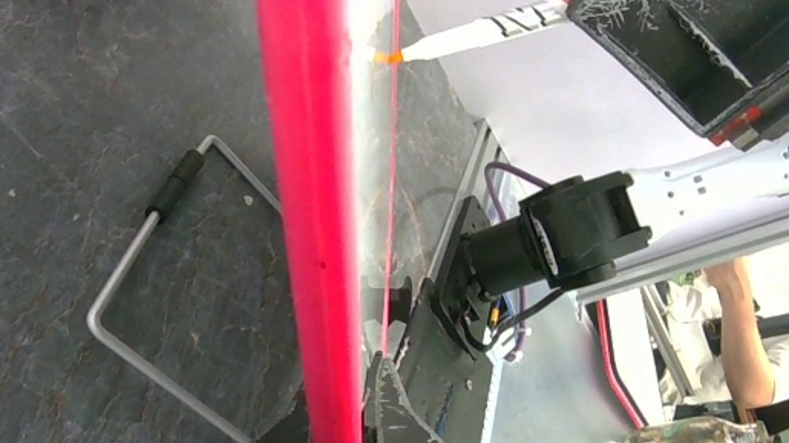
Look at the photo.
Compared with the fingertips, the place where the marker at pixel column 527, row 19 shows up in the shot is higher.
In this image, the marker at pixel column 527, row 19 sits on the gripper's right.
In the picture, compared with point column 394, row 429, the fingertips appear higher.
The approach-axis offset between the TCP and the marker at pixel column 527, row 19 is 14 centimeters.
